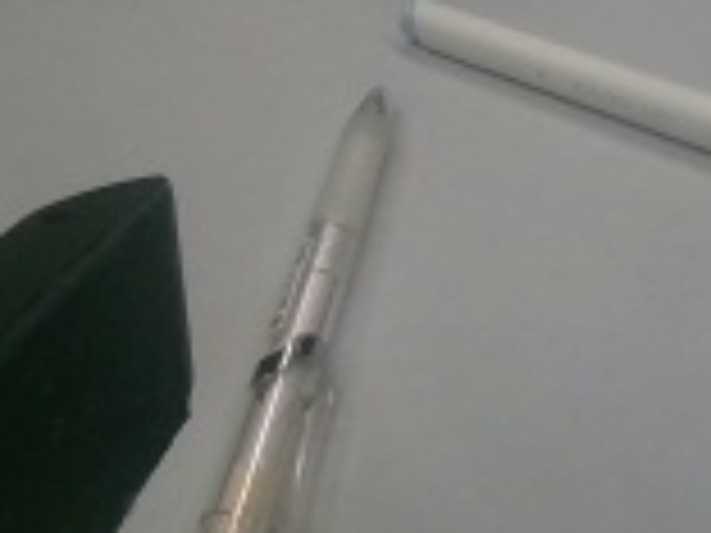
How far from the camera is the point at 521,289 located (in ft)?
0.669

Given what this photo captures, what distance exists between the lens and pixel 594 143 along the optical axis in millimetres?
234

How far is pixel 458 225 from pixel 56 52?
141 mm

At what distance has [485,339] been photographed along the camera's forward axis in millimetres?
196

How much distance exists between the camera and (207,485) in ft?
0.600

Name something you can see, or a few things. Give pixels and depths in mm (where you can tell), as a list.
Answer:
- clear pen [284,380]
- long white stick [672,107]: 222 mm

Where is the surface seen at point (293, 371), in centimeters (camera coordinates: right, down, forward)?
(-1.0, 1.8, 18.7)

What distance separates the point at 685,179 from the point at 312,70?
0.108 metres

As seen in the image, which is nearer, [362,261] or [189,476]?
[189,476]

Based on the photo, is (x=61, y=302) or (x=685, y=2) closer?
(x=61, y=302)

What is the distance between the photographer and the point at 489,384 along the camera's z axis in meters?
0.188

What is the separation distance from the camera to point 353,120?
24.2cm

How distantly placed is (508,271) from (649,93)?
0.059m

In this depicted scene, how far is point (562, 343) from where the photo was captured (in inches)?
7.55

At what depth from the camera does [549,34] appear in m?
0.270

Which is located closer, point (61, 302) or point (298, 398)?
point (61, 302)

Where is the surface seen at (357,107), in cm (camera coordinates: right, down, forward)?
(0.1, -4.2, 25.8)

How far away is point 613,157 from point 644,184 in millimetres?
12
